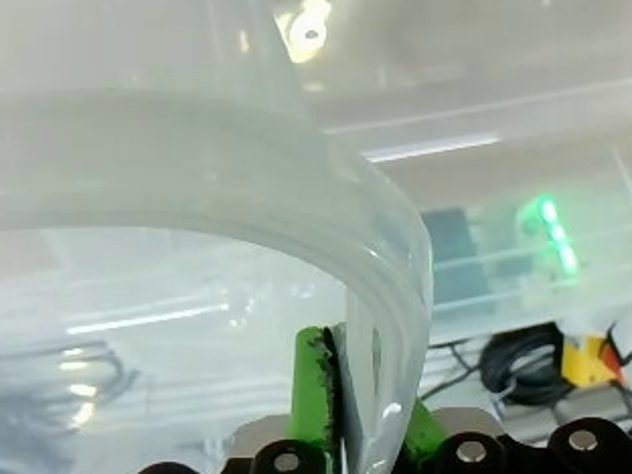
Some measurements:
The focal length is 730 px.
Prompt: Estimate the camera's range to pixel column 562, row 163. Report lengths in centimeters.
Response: 39.2 cm

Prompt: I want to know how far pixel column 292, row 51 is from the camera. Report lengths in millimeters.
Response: 318 mm

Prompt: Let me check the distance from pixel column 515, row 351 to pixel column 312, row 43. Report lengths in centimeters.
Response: 54.7 cm

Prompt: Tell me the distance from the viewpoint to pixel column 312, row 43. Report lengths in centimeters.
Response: 31.7 cm

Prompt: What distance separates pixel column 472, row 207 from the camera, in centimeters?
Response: 40.7 cm

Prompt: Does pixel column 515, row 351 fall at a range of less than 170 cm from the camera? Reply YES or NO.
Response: YES

